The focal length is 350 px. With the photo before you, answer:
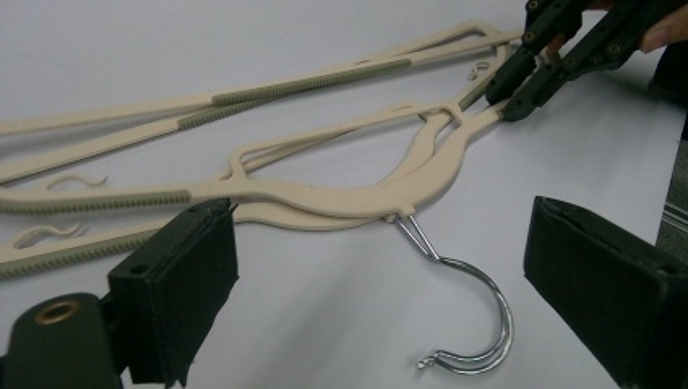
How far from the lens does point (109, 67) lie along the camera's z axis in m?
0.250

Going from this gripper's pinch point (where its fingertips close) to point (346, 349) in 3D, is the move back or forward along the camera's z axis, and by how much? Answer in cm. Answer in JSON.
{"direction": "forward", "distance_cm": 3.4}

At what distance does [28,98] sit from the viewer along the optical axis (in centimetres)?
22.3

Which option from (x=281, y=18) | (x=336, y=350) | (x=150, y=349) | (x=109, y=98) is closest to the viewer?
(x=150, y=349)

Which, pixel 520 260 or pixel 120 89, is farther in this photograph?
pixel 120 89

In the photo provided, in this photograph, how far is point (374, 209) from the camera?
187 mm

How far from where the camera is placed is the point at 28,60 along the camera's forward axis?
247mm

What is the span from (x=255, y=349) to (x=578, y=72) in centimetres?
24.2

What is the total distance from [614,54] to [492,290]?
0.161m

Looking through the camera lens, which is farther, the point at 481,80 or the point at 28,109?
the point at 481,80

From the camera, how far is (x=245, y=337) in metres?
0.146

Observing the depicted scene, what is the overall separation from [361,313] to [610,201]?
0.169 m

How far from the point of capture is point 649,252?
66 millimetres

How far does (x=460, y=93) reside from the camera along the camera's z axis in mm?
261

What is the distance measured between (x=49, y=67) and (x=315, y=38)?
0.195 meters

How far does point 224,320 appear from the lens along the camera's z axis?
14.9 centimetres

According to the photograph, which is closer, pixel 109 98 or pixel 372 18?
pixel 109 98

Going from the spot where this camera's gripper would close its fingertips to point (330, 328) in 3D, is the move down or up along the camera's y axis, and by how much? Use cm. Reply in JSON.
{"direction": "down", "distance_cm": 5.1}

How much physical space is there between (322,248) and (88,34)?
0.857 ft

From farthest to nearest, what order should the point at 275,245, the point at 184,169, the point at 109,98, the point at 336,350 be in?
the point at 109,98 > the point at 184,169 > the point at 275,245 > the point at 336,350

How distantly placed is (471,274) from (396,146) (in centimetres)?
9.1

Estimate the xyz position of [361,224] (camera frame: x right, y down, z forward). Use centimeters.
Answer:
(0.9, 1.6, 18.4)

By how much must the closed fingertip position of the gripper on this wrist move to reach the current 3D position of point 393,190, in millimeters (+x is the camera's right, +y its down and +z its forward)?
(18, -8, 85)

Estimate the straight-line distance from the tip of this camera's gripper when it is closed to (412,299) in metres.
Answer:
0.068

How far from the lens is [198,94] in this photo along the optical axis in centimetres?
23.9

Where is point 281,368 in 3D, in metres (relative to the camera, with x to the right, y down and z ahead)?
(-0.024, 0.070, 0.139)

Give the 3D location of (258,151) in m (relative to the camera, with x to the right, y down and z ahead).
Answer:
(-0.051, -0.025, 0.212)
